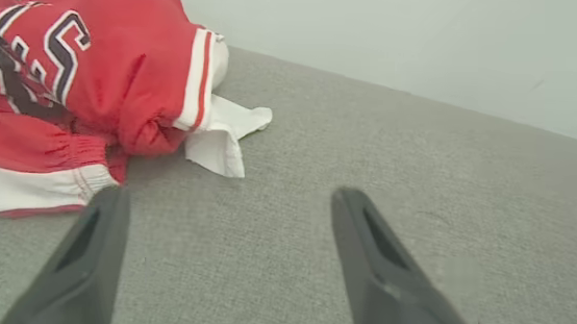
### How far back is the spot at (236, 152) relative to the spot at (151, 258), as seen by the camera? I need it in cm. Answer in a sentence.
The range offset of the spot at (236, 152) beyond the spot at (151, 258) is 4.6 cm.

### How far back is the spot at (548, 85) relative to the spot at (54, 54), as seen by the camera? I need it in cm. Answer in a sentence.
The range offset of the spot at (548, 85) beyond the spot at (54, 54) is 44.0 cm.

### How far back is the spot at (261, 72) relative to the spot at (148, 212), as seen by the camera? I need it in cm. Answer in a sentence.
The range offset of the spot at (261, 72) beyond the spot at (148, 212) is 20.2 cm.

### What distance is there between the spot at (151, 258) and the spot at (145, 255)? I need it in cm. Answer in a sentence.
The straight-line distance between the spot at (151, 258) and the spot at (145, 255) is 0.4 cm.

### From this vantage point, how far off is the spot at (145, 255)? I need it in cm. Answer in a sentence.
The range from the camera to the spot at (145, 255) is 24.8 cm.

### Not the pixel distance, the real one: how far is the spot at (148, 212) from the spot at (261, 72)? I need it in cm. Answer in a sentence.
Between the spot at (148, 212) and the spot at (261, 72), the distance is 23.6 cm.

